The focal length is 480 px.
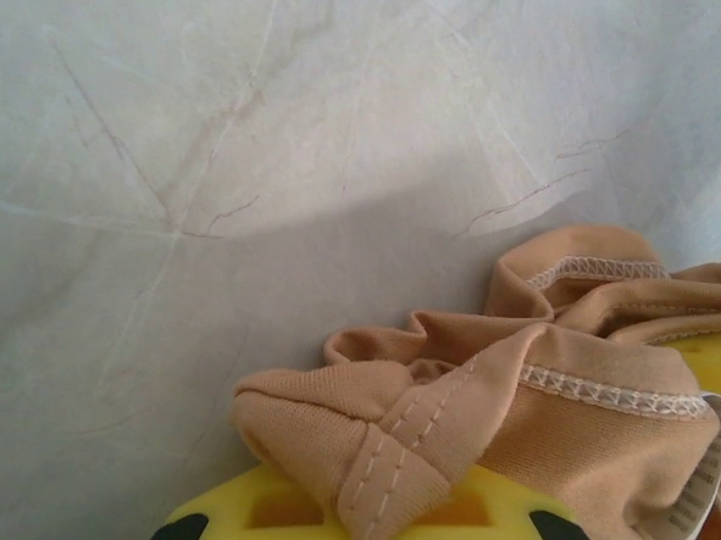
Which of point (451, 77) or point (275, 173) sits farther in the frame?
point (451, 77)

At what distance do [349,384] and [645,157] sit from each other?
0.591ft

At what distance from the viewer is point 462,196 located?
117mm

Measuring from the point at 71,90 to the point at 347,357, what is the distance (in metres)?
0.06

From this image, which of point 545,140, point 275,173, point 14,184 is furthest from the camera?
point 545,140

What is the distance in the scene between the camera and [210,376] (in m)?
0.08

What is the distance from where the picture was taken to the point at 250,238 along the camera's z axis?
82mm

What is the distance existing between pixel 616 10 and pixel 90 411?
0.20 m

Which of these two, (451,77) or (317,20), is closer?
(317,20)

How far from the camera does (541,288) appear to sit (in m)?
0.13

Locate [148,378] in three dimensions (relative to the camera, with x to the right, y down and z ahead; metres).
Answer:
(-0.032, 0.016, 0.072)

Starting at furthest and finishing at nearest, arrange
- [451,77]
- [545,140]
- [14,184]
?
[545,140] > [451,77] > [14,184]

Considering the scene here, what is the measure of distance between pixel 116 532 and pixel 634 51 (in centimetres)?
21.4

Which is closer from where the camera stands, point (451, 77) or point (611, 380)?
point (611, 380)

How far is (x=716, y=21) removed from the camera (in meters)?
0.24

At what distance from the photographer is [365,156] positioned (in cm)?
9.7

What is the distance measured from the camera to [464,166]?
0.384 feet

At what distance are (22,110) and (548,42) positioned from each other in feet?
0.44

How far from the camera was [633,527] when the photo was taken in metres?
0.10

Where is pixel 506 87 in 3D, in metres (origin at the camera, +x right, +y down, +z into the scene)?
(0.039, -0.049, 0.128)

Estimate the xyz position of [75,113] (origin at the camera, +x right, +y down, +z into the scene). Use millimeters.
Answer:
(-39, -21, 65)

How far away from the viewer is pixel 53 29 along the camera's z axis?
0.06 m

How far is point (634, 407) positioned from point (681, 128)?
18.9 centimetres
